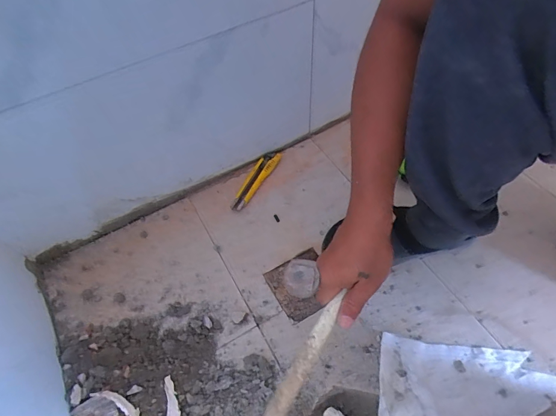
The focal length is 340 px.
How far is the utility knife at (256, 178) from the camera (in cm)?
68.0
